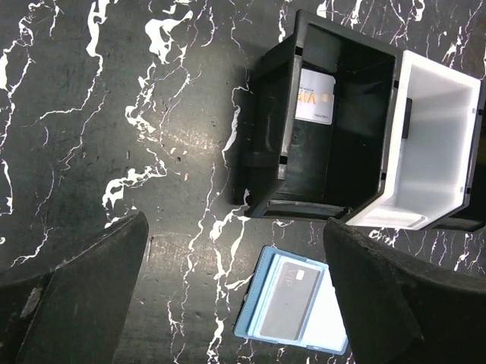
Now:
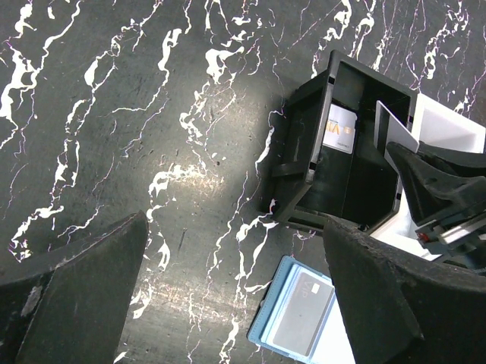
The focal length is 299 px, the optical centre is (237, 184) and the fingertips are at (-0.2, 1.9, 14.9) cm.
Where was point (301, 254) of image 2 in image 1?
[282, 241]
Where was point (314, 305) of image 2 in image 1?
[299, 291]
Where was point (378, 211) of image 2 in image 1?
[362, 193]
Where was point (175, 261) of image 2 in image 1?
[145, 272]
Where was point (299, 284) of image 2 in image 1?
[282, 274]
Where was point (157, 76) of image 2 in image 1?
[88, 65]
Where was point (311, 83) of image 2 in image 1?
[278, 50]
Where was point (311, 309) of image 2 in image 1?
[297, 296]
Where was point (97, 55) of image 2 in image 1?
[4, 48]
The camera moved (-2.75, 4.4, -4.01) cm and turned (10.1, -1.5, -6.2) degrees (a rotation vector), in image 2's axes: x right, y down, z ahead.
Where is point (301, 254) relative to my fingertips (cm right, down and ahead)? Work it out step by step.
In image 1: (282, 241)
Lens distortion: small
Corrected for the turn = (282, 241) rotated by (-10.1, 1.5, 6.2) degrees = (283, 304)
Shift in y = 304 - 254 = 50 px
Pixels from centre = 304 - 184 = 120 px
Depth = (focal length * move down - pixels from centre * move ahead) / shift = (299 * 4.4 - 120 * (-4.01)) / 50 = (1315.6 - (-481.2)) / 50 = 1796.8 / 50 = 35.9 cm
Right of the camera = (x - centre x) * depth / focal length = (301 - 237) * 35.9 / 299 = 7.7 cm
Down from the camera = (y - centre y) * depth / focal length = (254 - 184) * 35.9 / 299 = 8.4 cm
From the fingertips = (right, down, depth) - fingertips = (7.7, 8.4, 35.9) - (-0.2, 1.9, 14.9) = (7.9, 6.5, 21.0) cm
Between the fingers? no
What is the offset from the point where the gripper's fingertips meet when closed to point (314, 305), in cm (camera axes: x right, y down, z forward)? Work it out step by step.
In image 1: (299, 291)
Lens distortion: small
Corrected for the turn = (299, 291) rotated by (-10.1, 1.5, 6.2) degrees = (297, 363)
Shift in y = 363 - 305 = 58 px
Pixels from centre = 363 - 184 = 179 px
Depth = (focal length * move down - pixels from centre * move ahead) / shift = (299 * 4.4 - 179 * (-4.01)) / 58 = (1315.6 - (-717.79)) / 58 = 2033.39 / 58 = 35.1 cm
Right of the camera: about 9.1 cm
Down from the camera: about 14.4 cm
From the fingertips = (right, down, depth) - fingertips = (9.1, 14.4, 35.1) - (-0.2, 1.9, 14.9) = (9.3, 12.5, 20.2) cm
Between the fingers? no
